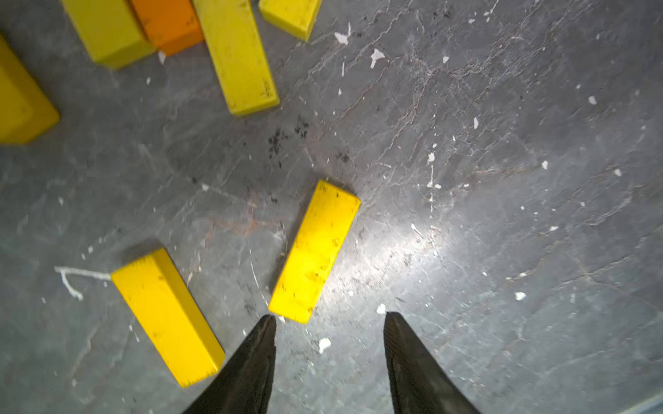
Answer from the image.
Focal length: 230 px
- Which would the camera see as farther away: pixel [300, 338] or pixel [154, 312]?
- Pixel [300, 338].
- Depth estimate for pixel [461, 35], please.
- 5.8 inches.
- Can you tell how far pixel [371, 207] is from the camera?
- 6.4 inches.
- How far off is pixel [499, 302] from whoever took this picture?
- 7.2 inches.
